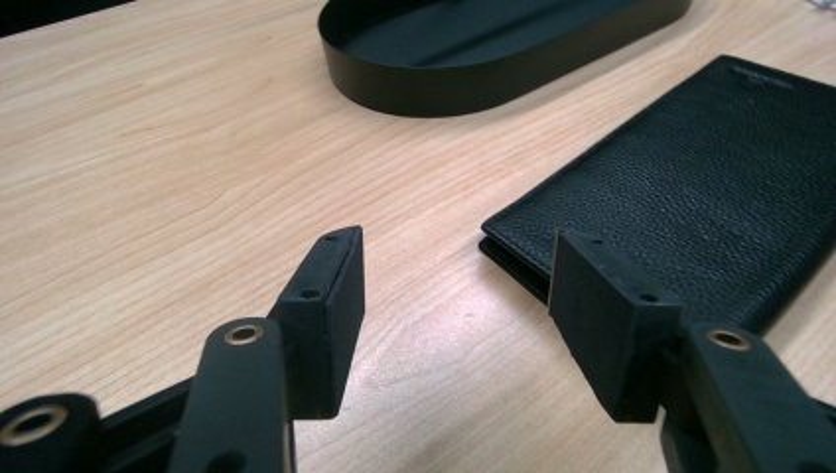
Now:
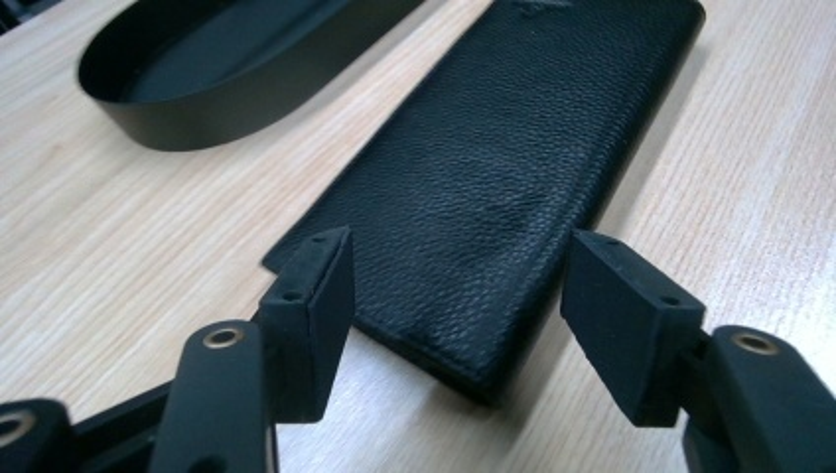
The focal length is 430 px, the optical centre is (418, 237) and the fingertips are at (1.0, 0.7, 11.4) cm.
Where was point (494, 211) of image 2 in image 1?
[711, 244]
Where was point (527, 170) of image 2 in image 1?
[744, 218]
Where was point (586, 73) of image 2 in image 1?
[807, 151]
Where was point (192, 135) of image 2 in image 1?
[399, 102]
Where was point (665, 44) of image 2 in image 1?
out of view
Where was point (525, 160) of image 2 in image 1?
[742, 209]
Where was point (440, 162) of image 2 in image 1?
[657, 189]
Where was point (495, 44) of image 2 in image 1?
[711, 102]
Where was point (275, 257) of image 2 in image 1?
[496, 224]
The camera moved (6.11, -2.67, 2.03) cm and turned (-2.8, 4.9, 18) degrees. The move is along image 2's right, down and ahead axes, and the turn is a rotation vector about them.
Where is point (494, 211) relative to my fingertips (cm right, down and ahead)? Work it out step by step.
Match in image 1: (711, 244)
Lens distortion: small
With the camera's turn undone = (711, 244) rotated by (2.8, -4.9, -18) degrees = (647, 142)
Shift in x = 647 − 494 = 153 px
Pixels from centre = 647 − 418 = 229 px
Depth = (focal length × move right − pixels from centre × move ahead) / shift = (430 × 6.11 − 229 × 2.03) / 153 = (2627.3 − 464.87) / 153 = 2162.43 / 153 = 14.1 cm
Right of the camera = (x − centre x) × depth / focal length = (494 − 418) × 14.1 / 430 = 2.5 cm
Down from the camera = (y − centre y) × depth / focal length = (211 − 237) × 14.1 / 430 = -0.9 cm
Offset = (right, down, depth) − fingertips = (2.5, -0.9, 14.1) − (1.0, 0.7, 11.4) = (1.5, -1.6, 2.7) cm
Would the fingertips close on that exact spot? no
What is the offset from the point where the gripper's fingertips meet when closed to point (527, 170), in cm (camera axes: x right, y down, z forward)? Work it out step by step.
Match in image 1: (744, 218)
Lens distortion: small
With the camera's turn undone = (744, 218) rotated by (2.8, -4.9, -18) degrees = (669, 109)
Shift in x = 669 − 527 = 142 px
Pixels from centre = 669 − 418 = 251 px
Depth = (focal length × move right − pixels from centre × move ahead) / shift = (430 × 6.11 − 251 × 2.03) / 142 = (2627.3 − 509.53) / 142 = 2117.77 / 142 = 14.9 cm
Right of the camera = (x − centre x) × depth / focal length = (527 − 418) × 14.9 / 430 = 3.8 cm
Down from the camera = (y − centre y) × depth / focal length = (170 − 237) × 14.9 / 430 = -2.3 cm
Offset = (right, down, depth) − fingertips = (3.8, -2.3, 14.9) − (1.0, 0.7, 11.4) = (2.8, -3.0, 3.5) cm
Would the fingertips close on that exact spot? no
